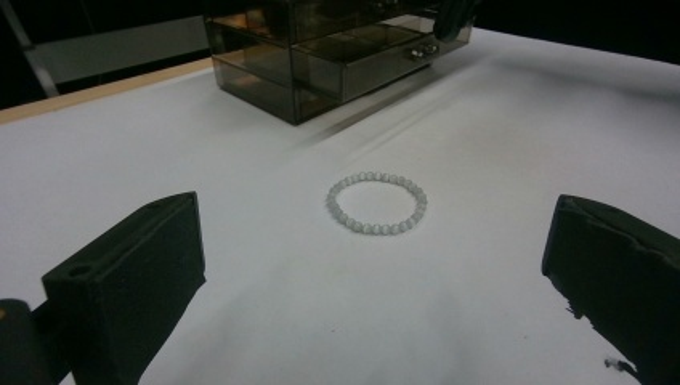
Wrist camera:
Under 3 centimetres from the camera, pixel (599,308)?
No.
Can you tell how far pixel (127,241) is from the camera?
6.5 centimetres.
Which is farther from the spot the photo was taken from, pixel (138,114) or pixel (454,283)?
Pixel (138,114).
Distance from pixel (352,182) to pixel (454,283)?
10.3 centimetres.
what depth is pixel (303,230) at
21.7 centimetres.
